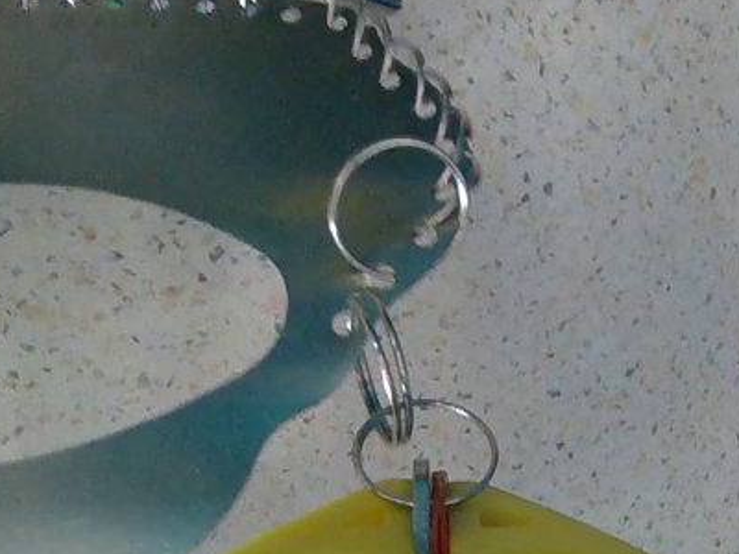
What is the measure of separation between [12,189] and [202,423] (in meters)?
0.08

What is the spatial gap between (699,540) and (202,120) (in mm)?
253

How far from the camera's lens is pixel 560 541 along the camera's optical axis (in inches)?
2.86

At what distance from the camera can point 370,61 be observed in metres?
0.19

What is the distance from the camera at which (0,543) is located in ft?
0.65

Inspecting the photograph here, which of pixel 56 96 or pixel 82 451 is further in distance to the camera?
pixel 82 451

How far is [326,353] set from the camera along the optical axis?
0.21m

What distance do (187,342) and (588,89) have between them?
0.478 ft

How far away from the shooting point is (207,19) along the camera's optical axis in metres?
0.18

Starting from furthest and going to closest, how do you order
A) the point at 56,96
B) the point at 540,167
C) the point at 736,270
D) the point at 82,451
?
the point at 736,270
the point at 540,167
the point at 82,451
the point at 56,96

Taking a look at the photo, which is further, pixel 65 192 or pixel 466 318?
pixel 466 318

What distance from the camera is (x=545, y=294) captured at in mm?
239

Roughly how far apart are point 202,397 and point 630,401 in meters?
0.15

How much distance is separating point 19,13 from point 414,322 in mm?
133

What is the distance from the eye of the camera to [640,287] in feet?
0.82

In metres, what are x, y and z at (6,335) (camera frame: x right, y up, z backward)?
(-0.092, -0.015, -0.191)

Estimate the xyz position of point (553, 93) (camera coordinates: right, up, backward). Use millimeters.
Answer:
(58, 58, -224)

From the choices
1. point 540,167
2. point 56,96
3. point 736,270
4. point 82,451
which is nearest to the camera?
point 56,96

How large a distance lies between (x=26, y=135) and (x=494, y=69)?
129 millimetres

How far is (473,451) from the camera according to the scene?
0.801 feet

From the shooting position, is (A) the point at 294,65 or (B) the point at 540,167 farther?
(B) the point at 540,167

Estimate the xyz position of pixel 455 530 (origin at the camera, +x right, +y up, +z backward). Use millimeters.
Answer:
(9, -27, -77)

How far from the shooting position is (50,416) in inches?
7.84
